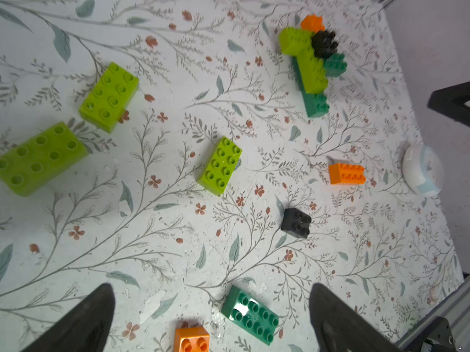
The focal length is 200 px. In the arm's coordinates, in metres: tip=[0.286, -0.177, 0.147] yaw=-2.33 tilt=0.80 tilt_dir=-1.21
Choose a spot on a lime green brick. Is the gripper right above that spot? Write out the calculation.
Lime green brick: pixel (42, 157)
Spot straight below the gripper: (161, 257)
Error right in the picture: about -0.112 m
Error up in the picture: about 0.086 m
Picture right, in the arm's axes = (cos(yaw), sin(yaw)) = (cos(-2.33), sin(-2.33)) = (-0.688, -0.725)
Picture up, in the arm's axes = (-sin(yaw), cos(yaw)) = (0.725, -0.688)
Move = error right * picture right + error up * picture up = -0.112 * (-0.688, -0.725) + 0.086 * (0.725, -0.688) = (0.139, 0.022) m
New position = tip + move = (0.286, -0.177) + (0.139, 0.022) = (0.425, -0.155) m
Length of the move = sqrt(0.139^2 + 0.022^2) = 0.141 m
Lined up (within 0.02 m)? 0.141 >= 0.02, so no
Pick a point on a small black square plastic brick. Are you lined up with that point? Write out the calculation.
Small black square plastic brick: pixel (296, 223)
Spot straight below the gripper: (161, 257)
Error right in the picture: about 0.179 m
Error up in the picture: about 0.035 m
Picture right, in the arm's axes = (cos(yaw), sin(yaw)) = (cos(-2.33), sin(-2.33)) = (-0.688, -0.725)
Picture up, in the arm's axes = (-sin(yaw), cos(yaw)) = (0.725, -0.688)
Move = error right * picture right + error up * picture up = 0.179 * (-0.688, -0.725) + 0.035 * (0.725, -0.688) = (-0.098, -0.154) m
New position = tip + move = (0.286, -0.177) + (-0.098, -0.154) = (0.188, -0.331) m
Length of the move = sqrt((-0.098)^2 + (-0.154)^2) = 0.183 m
Lined up (within 0.02 m)? 0.183 >= 0.02, so no
